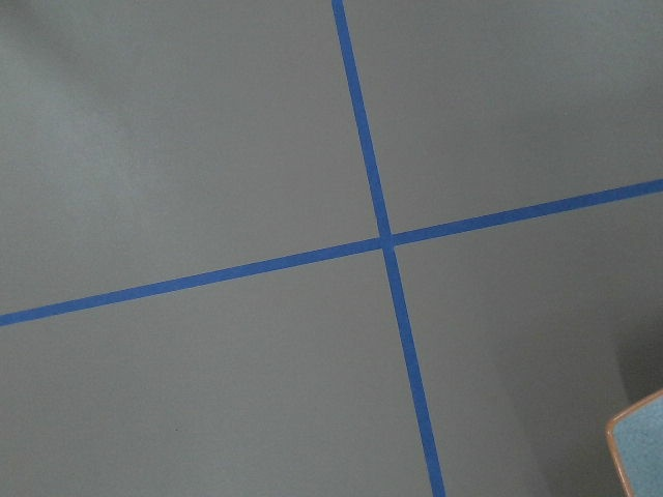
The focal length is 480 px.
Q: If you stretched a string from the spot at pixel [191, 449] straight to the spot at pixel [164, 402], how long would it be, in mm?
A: That's roughly 46 millimeters.
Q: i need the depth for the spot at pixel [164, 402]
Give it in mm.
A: Approximately 413 millimeters.
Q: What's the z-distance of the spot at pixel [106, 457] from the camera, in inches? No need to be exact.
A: I'd estimate 16 inches.
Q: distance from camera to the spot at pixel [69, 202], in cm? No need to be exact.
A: Somewhere near 44 centimeters.
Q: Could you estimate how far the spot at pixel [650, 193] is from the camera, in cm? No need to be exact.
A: Its depth is about 39 centimeters.
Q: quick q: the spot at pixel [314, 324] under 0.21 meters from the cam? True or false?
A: false
